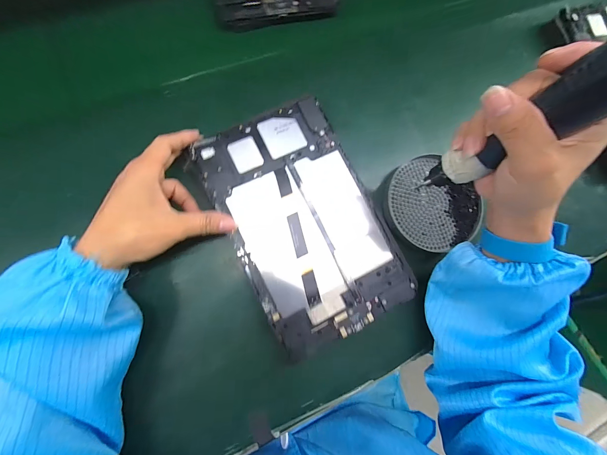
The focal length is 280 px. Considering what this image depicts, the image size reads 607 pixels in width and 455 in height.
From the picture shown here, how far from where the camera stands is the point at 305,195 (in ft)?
0.938

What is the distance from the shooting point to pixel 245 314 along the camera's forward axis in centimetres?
28.7

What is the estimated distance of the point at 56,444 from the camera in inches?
7.45

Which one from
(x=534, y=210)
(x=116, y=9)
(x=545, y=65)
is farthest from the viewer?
(x=116, y=9)

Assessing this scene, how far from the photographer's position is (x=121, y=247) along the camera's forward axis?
0.205m

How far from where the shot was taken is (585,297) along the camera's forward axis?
662mm

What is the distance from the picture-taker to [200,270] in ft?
0.942

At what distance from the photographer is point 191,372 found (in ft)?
0.894

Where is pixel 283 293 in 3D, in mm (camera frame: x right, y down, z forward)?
(-19, 64, 266)

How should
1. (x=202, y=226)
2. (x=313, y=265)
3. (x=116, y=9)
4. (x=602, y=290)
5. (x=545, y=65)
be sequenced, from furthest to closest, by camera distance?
(x=602, y=290), (x=116, y=9), (x=313, y=265), (x=202, y=226), (x=545, y=65)

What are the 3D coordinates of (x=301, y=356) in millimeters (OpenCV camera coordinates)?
(-2, 122, 259)

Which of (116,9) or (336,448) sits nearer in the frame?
(336,448)

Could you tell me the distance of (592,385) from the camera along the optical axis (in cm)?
47.7

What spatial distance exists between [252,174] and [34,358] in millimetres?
212

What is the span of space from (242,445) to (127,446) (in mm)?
104

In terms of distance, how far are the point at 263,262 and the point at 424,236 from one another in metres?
0.186

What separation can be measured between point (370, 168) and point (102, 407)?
0.334 meters

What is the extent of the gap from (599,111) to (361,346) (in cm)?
28.1

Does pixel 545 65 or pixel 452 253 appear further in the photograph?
pixel 452 253

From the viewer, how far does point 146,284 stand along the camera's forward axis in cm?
27.4

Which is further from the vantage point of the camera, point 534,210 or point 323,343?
point 323,343

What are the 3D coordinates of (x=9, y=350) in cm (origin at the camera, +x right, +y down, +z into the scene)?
(-18.6, 7.8, 17.4)

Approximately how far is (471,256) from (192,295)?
0.269m
